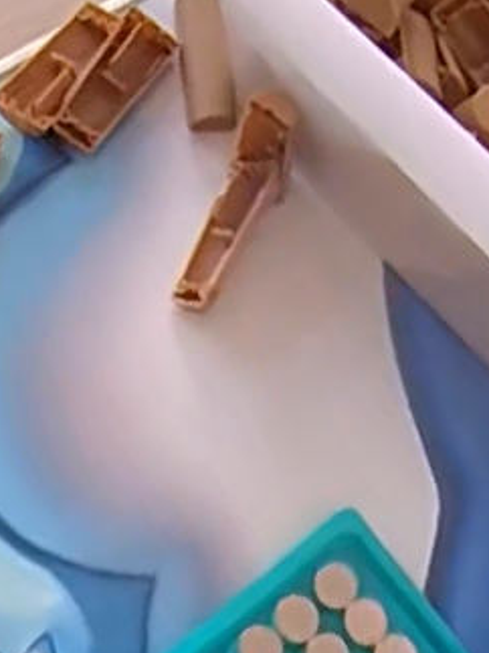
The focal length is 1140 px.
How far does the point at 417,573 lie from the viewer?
32.6 cm

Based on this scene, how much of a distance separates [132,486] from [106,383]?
0.101 ft

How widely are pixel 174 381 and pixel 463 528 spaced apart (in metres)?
0.093

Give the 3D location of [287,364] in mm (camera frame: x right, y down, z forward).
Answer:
(13, 11, 342)

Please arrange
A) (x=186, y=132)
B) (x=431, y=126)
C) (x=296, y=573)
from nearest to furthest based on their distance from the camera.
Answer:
(x=431, y=126)
(x=296, y=573)
(x=186, y=132)

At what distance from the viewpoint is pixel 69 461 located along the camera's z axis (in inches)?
12.96

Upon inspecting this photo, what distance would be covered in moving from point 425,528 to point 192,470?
68 mm

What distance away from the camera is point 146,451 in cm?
33.1

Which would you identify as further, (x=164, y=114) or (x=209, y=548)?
(x=164, y=114)

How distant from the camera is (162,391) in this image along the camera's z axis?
1.105 feet

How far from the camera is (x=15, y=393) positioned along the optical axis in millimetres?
334

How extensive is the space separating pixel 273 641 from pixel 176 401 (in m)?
0.072

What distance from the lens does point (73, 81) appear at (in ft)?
1.168

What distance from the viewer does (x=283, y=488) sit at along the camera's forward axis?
0.331 meters

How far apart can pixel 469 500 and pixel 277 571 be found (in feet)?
0.201

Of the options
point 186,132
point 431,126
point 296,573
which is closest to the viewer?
point 431,126

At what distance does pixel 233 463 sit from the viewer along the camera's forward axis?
0.332 meters

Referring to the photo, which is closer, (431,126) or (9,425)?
(431,126)

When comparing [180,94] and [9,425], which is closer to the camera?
[9,425]

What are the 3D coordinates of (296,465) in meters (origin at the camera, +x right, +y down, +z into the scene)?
(0.015, 0.039, 0.333)

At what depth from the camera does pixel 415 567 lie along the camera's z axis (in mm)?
326

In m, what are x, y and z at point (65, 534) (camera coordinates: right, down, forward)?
(-0.049, 0.057, 0.323)

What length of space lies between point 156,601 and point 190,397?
57 mm
